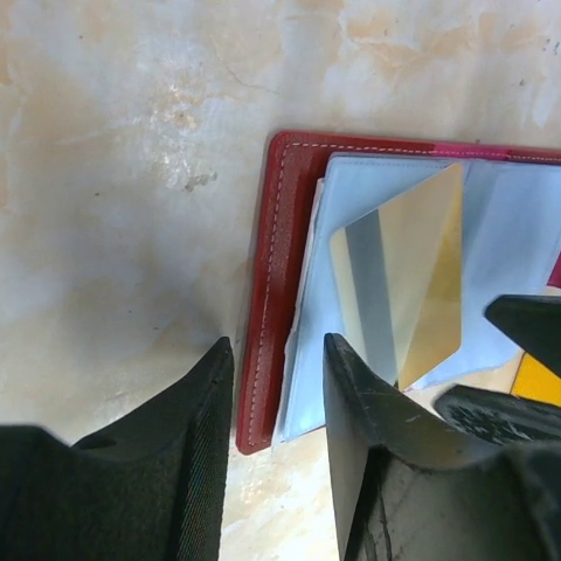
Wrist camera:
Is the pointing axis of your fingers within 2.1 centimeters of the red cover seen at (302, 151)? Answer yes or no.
no

